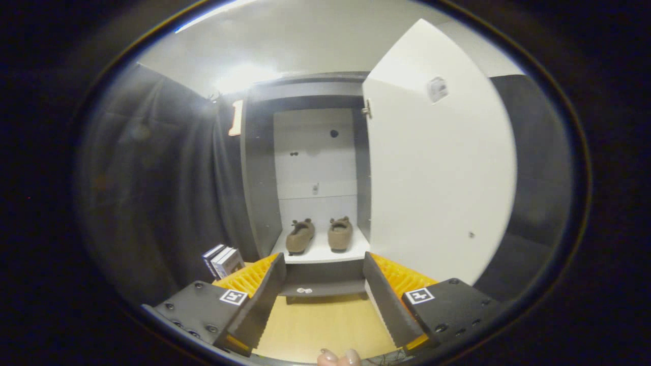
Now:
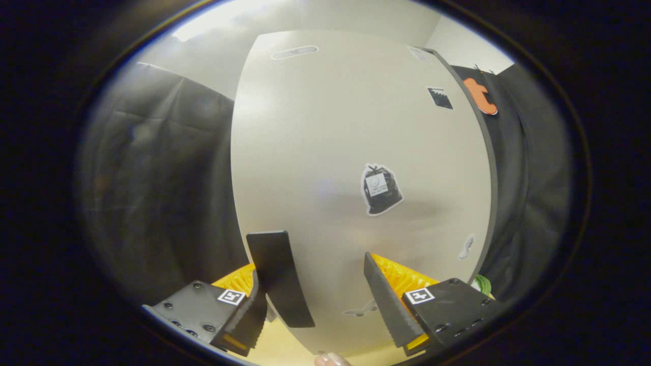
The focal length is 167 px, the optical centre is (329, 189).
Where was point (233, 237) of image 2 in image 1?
[200, 219]
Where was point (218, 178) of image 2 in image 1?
[186, 168]
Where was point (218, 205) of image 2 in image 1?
[187, 191]
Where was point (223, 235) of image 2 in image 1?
[191, 218]
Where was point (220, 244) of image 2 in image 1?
[190, 227]
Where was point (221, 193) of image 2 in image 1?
[189, 181]
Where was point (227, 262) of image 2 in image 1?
[196, 242]
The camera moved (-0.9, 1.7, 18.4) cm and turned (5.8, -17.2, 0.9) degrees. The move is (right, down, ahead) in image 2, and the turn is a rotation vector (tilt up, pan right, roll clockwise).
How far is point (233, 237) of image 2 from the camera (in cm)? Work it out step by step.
Match in image 1: (200, 219)
Lens distortion: too large to triangulate
Depth: about 73.2 cm
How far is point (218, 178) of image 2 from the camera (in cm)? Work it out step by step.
Match in image 1: (186, 168)
Lens distortion: too large to triangulate
Depth: about 71.0 cm
